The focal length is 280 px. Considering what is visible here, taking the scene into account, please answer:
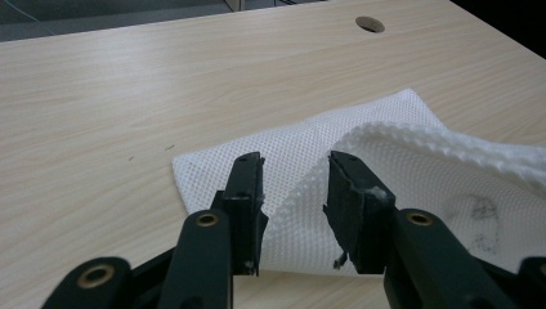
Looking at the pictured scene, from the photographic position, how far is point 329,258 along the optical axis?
0.507ft

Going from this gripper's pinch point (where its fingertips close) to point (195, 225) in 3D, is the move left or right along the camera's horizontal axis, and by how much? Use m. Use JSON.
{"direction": "left", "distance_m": 0.029}

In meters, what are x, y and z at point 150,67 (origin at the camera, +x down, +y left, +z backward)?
(-0.089, 0.125, -0.286)

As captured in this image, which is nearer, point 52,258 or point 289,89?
point 52,258

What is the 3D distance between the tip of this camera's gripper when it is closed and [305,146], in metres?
0.146

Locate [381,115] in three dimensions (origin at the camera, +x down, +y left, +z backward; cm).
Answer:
(-4.2, -11.9, -30.2)

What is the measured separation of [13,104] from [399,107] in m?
0.371

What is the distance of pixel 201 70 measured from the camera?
0.297 m

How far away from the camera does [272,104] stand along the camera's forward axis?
28.4cm

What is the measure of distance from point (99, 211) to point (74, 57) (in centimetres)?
17.8

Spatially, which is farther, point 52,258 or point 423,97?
point 423,97

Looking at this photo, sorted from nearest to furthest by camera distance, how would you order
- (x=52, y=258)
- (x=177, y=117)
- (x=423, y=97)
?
1. (x=52, y=258)
2. (x=177, y=117)
3. (x=423, y=97)

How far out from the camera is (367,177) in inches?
3.36

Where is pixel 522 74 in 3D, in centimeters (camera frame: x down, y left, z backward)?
(-12.1, -37.8, -41.8)

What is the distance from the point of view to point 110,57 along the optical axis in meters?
0.285

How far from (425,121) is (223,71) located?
0.230 meters

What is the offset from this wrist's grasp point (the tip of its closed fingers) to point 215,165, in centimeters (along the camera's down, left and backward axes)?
(0.3, 5.7, -11.7)

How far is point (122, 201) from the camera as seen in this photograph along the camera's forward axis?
0.655 ft

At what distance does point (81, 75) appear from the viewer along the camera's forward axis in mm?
263

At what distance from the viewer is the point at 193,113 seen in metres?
0.259

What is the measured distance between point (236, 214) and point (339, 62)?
32.0 centimetres

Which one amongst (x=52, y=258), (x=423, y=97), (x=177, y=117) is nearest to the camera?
(x=52, y=258)

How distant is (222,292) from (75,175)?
20.7cm

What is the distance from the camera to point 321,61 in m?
0.345

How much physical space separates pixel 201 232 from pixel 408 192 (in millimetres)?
135

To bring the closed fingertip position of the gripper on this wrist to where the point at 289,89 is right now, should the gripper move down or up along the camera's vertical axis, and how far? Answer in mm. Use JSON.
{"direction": "up", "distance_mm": 77}

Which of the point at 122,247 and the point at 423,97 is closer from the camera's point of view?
the point at 122,247
